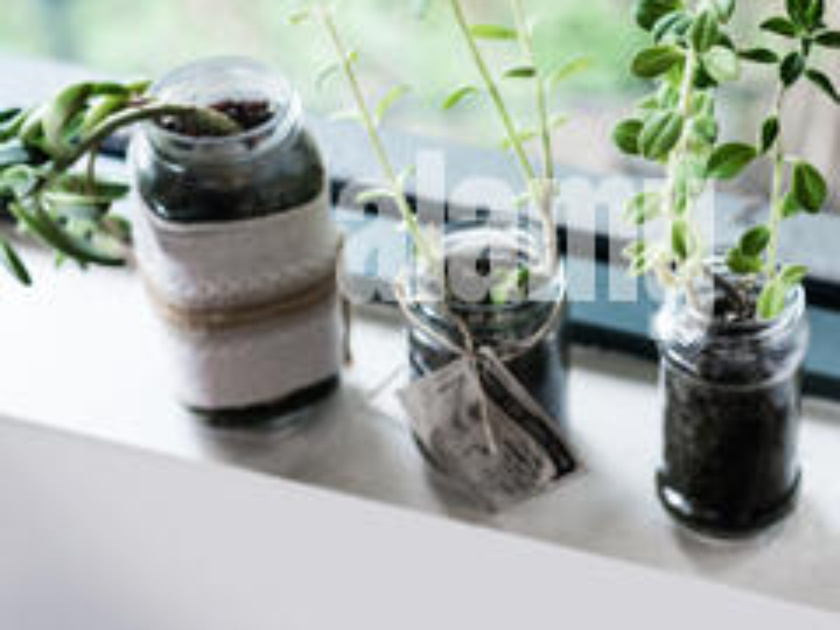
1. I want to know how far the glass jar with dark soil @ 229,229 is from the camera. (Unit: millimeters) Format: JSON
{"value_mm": 863}
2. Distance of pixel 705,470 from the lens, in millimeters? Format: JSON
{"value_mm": 867}
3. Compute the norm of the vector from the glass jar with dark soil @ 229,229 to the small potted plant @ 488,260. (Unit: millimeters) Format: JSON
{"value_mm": 89}
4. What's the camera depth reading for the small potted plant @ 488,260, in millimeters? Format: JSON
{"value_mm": 884}
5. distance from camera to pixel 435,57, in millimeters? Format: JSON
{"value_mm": 950}
